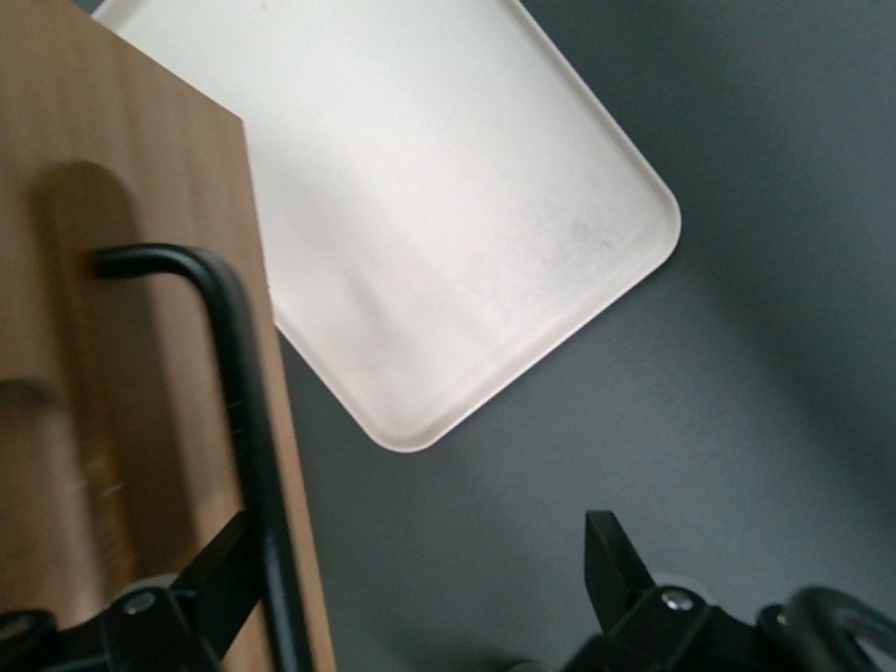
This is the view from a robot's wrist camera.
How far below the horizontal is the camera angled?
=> 81 deg
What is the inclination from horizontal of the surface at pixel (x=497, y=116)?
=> 0 deg
